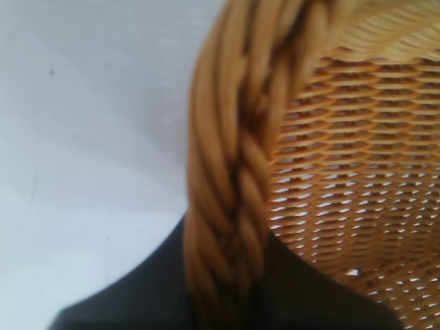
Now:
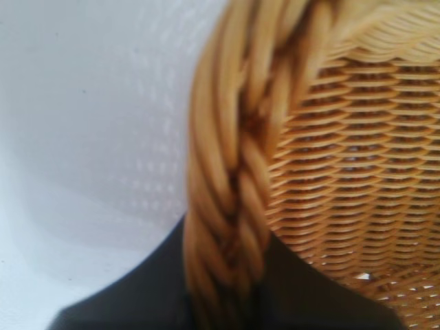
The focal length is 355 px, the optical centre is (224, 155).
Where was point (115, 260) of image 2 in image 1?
[147, 227]
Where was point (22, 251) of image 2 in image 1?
[81, 206]
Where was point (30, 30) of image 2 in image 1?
[139, 44]
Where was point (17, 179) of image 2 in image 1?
[97, 147]
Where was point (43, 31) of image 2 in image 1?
[147, 47]
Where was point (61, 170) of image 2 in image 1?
[129, 146]
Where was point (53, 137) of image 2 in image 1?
[131, 120]
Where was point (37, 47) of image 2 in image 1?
[140, 56]
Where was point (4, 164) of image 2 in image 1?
[91, 134]
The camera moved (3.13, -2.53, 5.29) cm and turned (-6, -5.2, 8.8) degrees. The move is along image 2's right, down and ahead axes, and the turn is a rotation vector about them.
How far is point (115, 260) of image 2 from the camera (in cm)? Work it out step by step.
In image 1: (147, 227)
Lens distortion: small
Without the rotation = (147, 227) rotated by (6, 5.2, -8.8) degrees = (190, 196)
Shift in x = 190 - 115 = 75 px
Pixels from centre = 190 - 224 = -34 px
Depth = (focal length * move right - pixels from centre * move ahead) / shift = (355 * 3.13 - (-34) * 5.29) / 75 = (1111.15 - (-179.86)) / 75 = 1291.01 / 75 = 17.2 cm
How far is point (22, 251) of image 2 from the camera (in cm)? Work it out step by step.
In image 1: (81, 206)
Lens distortion: small
Without the rotation = (81, 206) rotated by (6, 5.2, -8.8) degrees = (125, 186)
Shift in x = 125 - 22 = 103 px
Pixels from centre = 125 - 224 = -99 px
Depth = (focal length * move right - pixels from centre * move ahead) / shift = (355 * 3.13 - (-99) * 5.29) / 103 = (1111.15 - (-523.71)) / 103 = 1634.86 / 103 = 15.9 cm
